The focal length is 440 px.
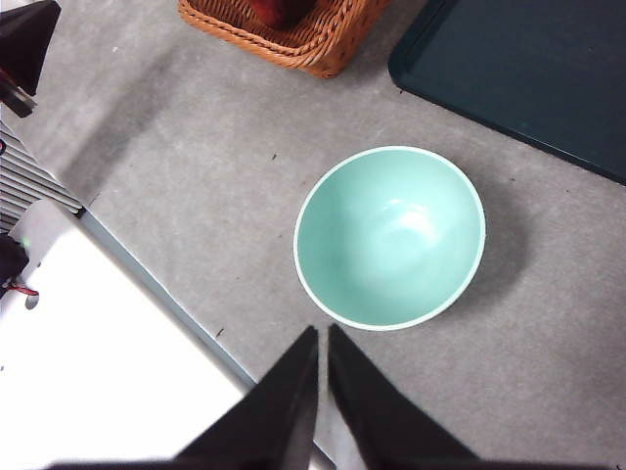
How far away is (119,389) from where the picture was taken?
1.238 ft

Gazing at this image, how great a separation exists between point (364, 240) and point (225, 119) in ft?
0.658

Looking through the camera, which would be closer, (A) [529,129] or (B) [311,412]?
(B) [311,412]

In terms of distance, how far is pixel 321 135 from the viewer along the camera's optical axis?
15.10 inches

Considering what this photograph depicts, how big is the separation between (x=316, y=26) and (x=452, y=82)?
149 mm

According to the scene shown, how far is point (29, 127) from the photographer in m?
0.563

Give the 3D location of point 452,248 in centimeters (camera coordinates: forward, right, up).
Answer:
(29.7, 8.8, -1.0)

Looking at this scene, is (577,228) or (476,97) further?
(476,97)

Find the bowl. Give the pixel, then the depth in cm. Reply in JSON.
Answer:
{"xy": [389, 237], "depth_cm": 32.7}

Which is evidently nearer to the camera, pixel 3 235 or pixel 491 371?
pixel 491 371

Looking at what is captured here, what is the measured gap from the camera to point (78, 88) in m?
0.549

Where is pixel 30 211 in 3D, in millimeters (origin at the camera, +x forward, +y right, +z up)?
(505, -330, 25)

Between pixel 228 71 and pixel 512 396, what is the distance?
38.6 centimetres

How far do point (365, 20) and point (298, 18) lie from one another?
0.081m

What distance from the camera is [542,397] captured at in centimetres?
26.0

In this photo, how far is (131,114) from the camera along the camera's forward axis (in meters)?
0.492

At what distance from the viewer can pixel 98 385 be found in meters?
0.387

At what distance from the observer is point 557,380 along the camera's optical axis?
260 mm
